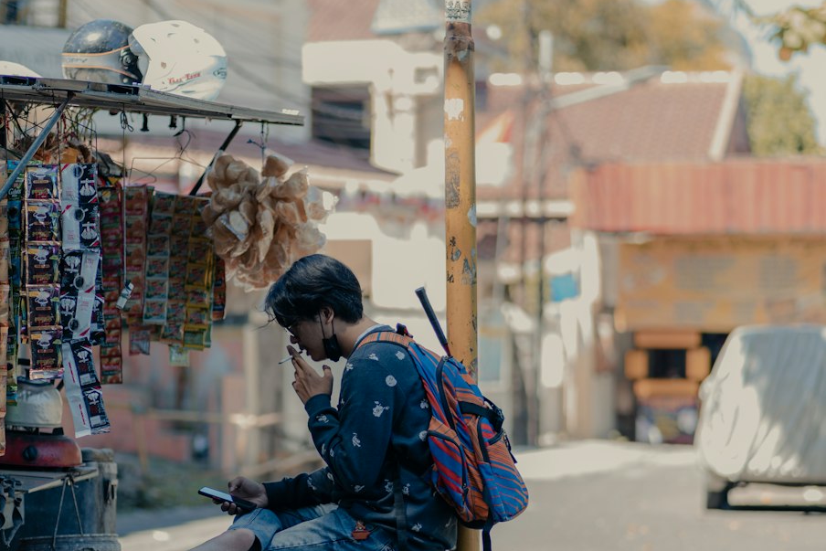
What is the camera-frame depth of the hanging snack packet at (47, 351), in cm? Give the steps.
Edge pixels: (45, 329), (45, 380)
Real size parallel to the image plane ≈ 18.6 cm
Size in the image = 380 − 329 = 51 px
Focal length ≈ 3880 px
Depth = focal length × real size ÷ size in the image = 3880 × 18.6 ÷ 51 = 1415.1 cm
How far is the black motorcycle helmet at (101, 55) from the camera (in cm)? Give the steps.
Edge pixels: (61, 57), (137, 57)
Real size parallel to the image plane ≈ 29.3 cm
Size in the image = 137 − 61 = 76 px
Depth = focal length × real size ÷ size in the image = 3880 × 29.3 ÷ 76 = 1495.8 cm
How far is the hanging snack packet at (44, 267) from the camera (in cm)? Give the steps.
Edge pixels: (41, 242), (41, 286)
Real size parallel to the image plane ≈ 15.8 cm
Size in the image = 286 − 242 = 44 px
Depth = focal length × real size ÷ size in the image = 3880 × 15.8 ÷ 44 = 1393.3 cm
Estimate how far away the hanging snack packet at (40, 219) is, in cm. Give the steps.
Edge pixels: (42, 200), (42, 243)
Real size parallel to the image plane ≈ 15.6 cm
Size in the image = 243 − 200 = 43 px
Depth = focal length × real size ÷ size in the image = 3880 × 15.6 ÷ 43 = 1407.6 cm
